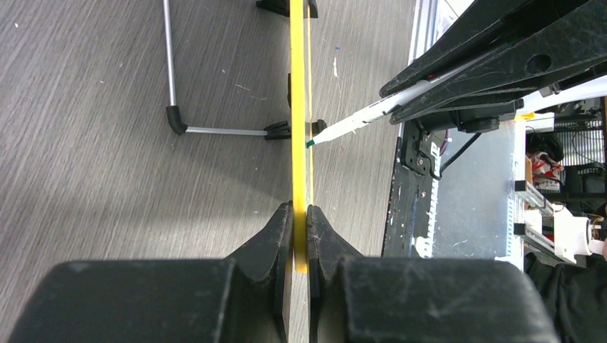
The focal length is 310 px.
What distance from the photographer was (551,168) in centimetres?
346.3

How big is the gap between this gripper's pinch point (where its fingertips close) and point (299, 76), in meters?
0.062

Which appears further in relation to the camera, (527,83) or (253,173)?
(253,173)

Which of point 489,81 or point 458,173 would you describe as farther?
point 458,173

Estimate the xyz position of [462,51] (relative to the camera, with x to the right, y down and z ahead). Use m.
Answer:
(0.083, -0.063, 0.159)

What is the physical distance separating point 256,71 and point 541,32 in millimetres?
258

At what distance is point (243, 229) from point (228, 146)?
83 millimetres

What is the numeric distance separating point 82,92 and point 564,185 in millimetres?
4197

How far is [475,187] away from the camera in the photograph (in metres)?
0.658

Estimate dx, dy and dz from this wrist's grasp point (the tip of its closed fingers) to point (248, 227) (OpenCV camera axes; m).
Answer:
(-0.052, 0.037, 0.163)

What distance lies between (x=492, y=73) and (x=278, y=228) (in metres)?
0.126

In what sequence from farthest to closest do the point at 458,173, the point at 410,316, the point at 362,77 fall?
the point at 458,173 → the point at 362,77 → the point at 410,316

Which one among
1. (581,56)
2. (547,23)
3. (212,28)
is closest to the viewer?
(581,56)

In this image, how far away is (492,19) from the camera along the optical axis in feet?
0.467

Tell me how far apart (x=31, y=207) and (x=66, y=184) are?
0.081ft

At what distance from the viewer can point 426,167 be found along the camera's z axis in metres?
0.524

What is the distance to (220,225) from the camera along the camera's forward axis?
293 mm

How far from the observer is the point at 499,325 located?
0.029 m

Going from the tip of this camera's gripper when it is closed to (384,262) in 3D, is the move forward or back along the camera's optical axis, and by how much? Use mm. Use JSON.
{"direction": "back", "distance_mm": 115}

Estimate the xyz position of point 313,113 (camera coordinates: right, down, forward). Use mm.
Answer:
(12, -73, 381)

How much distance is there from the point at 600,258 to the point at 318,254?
4.184 feet

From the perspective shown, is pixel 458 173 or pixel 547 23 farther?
pixel 458 173

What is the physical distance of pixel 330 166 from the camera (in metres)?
0.391

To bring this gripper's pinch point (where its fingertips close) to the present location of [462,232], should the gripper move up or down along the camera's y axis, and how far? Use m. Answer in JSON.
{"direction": "down", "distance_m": 0.098}

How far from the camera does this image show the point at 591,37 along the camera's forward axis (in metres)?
0.118

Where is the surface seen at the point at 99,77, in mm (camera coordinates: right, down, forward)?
(-160, -75, 240)

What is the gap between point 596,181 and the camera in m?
3.037
